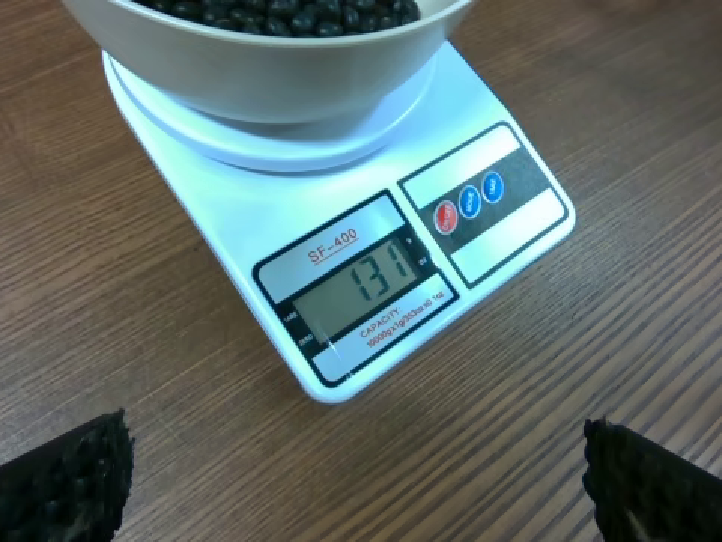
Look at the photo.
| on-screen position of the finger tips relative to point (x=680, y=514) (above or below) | Above. |
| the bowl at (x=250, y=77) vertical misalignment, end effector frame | Up by 2.4 inches. |
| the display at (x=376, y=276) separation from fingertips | 4.3 inches. |
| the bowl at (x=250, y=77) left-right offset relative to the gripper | Left by 1.3 inches. |
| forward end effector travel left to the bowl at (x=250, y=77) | 3.0 inches. |
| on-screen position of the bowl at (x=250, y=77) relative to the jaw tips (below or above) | Above. |
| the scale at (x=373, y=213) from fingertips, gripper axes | Right by 0.1 inches, up by 0.2 inches, forward by 4.9 inches. |
